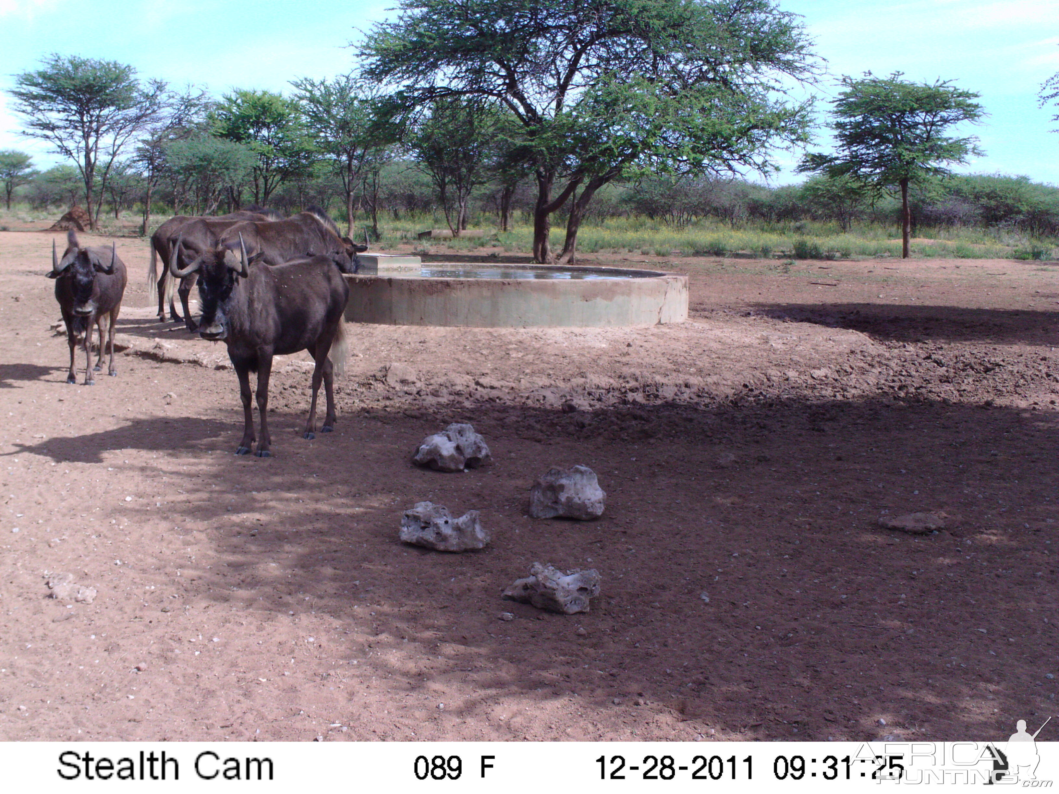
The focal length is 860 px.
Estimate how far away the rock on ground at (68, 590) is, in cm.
385.4
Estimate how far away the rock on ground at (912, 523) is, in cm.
487.1
